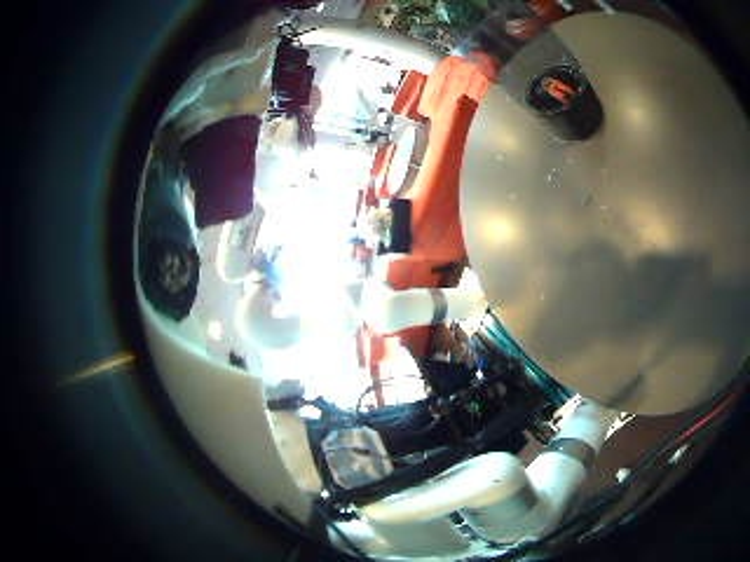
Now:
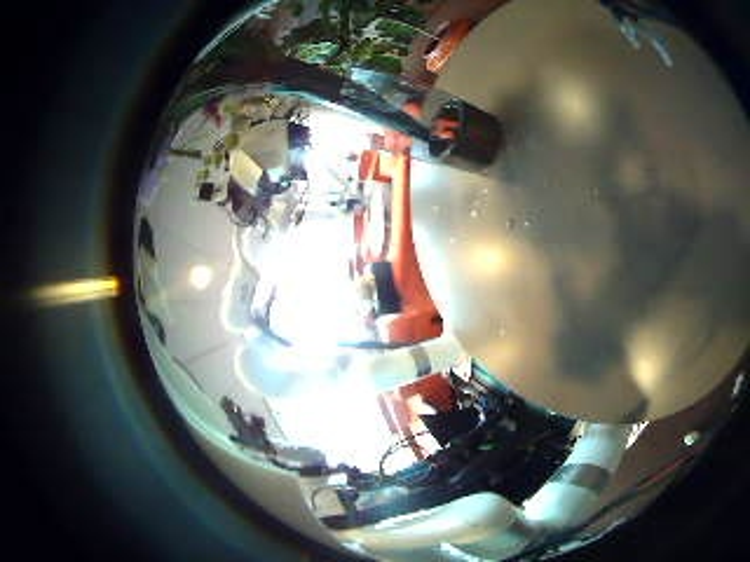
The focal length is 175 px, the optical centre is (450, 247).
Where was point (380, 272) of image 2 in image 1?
[399, 210]
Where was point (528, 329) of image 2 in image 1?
[571, 300]
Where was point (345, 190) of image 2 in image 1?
[372, 121]
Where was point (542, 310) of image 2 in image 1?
[591, 287]
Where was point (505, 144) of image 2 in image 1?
[604, 127]
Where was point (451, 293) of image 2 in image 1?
[496, 248]
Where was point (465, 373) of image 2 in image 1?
[471, 328]
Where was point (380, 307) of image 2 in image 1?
[391, 244]
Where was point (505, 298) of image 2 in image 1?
[557, 266]
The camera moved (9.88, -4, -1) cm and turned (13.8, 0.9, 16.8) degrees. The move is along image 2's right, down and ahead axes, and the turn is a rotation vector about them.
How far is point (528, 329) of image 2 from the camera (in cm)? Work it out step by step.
In image 1: (571, 300)
Lens distortion: too large to triangulate
Estimated depth ≈ 23.4 cm
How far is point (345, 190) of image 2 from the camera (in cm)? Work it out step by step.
In image 1: (372, 121)
Lens distortion: too large to triangulate
Estimated depth ≈ 438.5 cm
